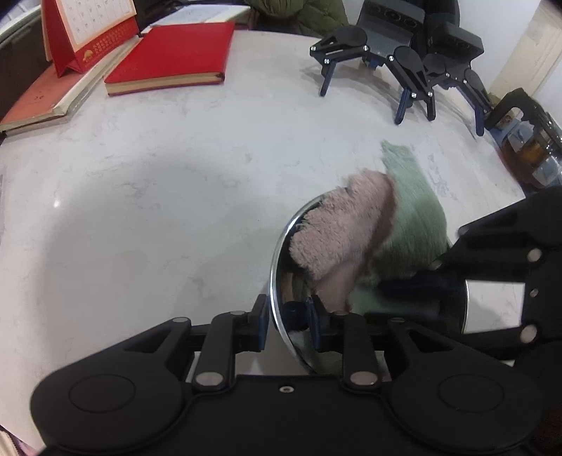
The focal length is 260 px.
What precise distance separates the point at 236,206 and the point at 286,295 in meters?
0.106

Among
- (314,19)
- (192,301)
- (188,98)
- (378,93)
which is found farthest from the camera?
(314,19)

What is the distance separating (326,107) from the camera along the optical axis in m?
0.301

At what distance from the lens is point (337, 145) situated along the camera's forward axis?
27.0cm

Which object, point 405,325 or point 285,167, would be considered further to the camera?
point 285,167

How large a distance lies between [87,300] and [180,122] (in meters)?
0.207

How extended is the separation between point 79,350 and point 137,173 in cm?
16.9

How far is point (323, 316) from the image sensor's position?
0.350ft

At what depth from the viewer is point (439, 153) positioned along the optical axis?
30.1 centimetres

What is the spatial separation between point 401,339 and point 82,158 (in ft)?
1.073

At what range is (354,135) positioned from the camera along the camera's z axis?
0.925ft

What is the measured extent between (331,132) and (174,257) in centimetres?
21.2

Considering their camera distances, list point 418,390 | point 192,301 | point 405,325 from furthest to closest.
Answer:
point 192,301 > point 405,325 > point 418,390

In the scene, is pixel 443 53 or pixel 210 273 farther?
pixel 443 53

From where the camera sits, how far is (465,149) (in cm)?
32.4

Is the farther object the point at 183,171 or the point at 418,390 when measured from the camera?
the point at 183,171

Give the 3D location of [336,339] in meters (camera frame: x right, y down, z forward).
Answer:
(0.019, 0.038, 0.095)

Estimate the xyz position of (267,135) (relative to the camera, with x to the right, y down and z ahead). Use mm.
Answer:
(-21, -112, 260)

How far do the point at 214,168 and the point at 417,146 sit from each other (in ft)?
0.834

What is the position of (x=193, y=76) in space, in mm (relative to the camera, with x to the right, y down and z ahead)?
(-121, -214, 276)

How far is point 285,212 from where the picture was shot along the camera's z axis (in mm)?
221

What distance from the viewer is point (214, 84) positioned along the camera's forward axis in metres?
0.294

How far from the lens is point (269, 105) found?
285 millimetres
